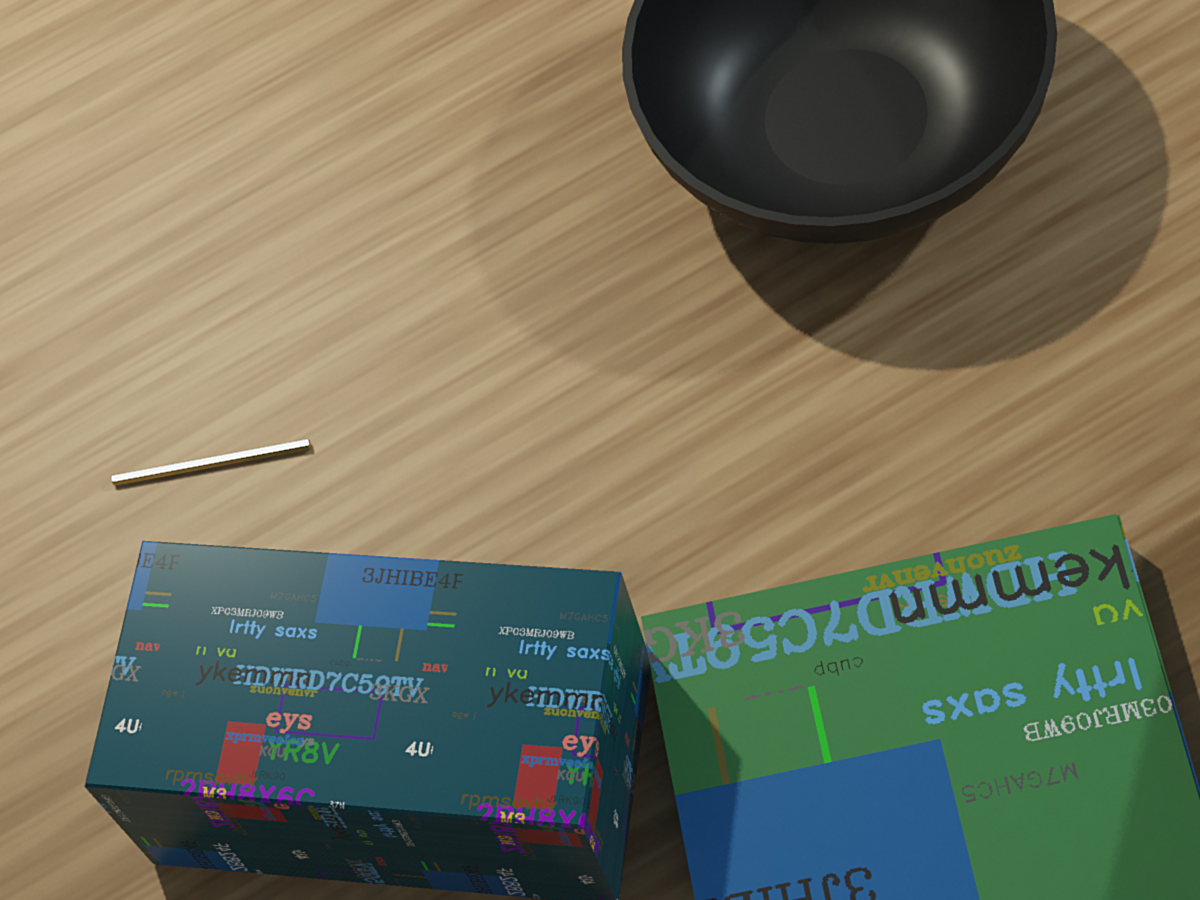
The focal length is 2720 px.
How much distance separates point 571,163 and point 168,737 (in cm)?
24.9

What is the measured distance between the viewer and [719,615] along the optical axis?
0.779m

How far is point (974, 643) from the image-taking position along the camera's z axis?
2.506ft

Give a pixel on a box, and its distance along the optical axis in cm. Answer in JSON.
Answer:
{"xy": [376, 720], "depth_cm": 72.7}

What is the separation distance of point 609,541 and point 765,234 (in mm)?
115

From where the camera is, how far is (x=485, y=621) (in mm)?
736

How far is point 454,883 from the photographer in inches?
30.05

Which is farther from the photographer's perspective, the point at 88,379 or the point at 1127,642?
the point at 88,379

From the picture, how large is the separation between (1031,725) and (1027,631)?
0.028 m

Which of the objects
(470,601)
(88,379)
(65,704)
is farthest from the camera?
(88,379)

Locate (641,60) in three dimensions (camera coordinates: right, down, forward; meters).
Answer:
(0.013, -0.122, 0.852)

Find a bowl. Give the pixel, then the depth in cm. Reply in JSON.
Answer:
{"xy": [836, 105], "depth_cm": 87.0}

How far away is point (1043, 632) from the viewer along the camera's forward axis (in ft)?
2.501

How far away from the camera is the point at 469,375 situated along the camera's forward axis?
2.784 feet

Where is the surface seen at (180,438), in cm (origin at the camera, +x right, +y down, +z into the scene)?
(-13.2, -0.4, 85.3)

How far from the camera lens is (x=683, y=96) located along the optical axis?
0.866 m

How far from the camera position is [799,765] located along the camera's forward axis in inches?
29.71

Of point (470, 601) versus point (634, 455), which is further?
point (634, 455)

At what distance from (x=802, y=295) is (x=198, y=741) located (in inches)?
9.46
